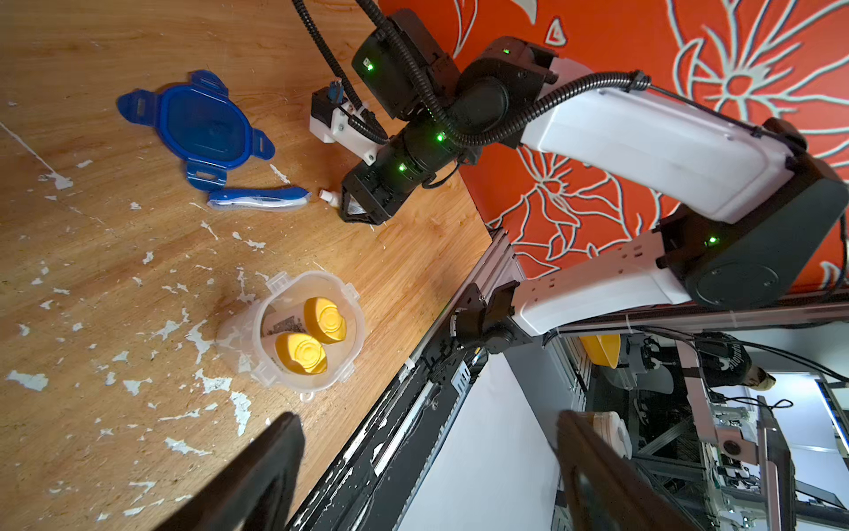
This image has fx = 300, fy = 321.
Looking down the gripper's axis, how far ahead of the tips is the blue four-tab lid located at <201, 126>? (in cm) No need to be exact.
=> 27
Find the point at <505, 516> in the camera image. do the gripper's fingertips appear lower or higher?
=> higher
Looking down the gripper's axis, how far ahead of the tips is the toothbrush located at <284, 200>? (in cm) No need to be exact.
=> 28
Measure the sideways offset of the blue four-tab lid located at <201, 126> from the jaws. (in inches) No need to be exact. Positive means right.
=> -9
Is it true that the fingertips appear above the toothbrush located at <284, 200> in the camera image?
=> no
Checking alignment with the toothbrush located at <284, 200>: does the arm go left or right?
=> left
